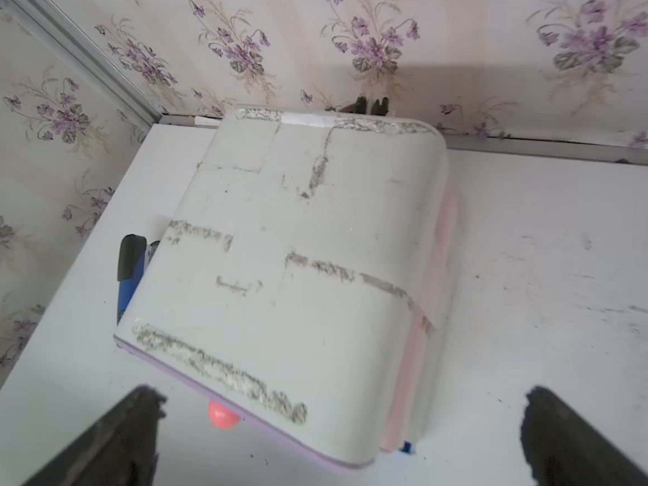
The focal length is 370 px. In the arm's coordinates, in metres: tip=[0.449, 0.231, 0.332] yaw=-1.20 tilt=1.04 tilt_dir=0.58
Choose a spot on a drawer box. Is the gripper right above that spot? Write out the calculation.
Drawer box: pixel (304, 267)
Spot straight below the gripper: (445, 431)
Error right in the image ~ -0.054 m
Error up in the image ~ 0.078 m
Image right, in the arm's axes = (cos(yaw), sin(yaw)) = (cos(-1.20), sin(-1.20)) = (0.362, -0.932)
Image up, in the arm's axes = (-sin(yaw), cos(yaw)) = (0.932, 0.362)
Move = error right * image right + error up * image up = -0.054 * (0.362, -0.932) + 0.078 * (0.932, 0.362) = (0.053, 0.079) m
Goal = tip + move = (0.449, 0.231) + (0.053, 0.079) = (0.502, 0.310) m
Distance to move = sqrt(0.053**2 + 0.079**2) = 0.095 m
Lined up (within 0.02 m)? 0.095 >= 0.02, so no
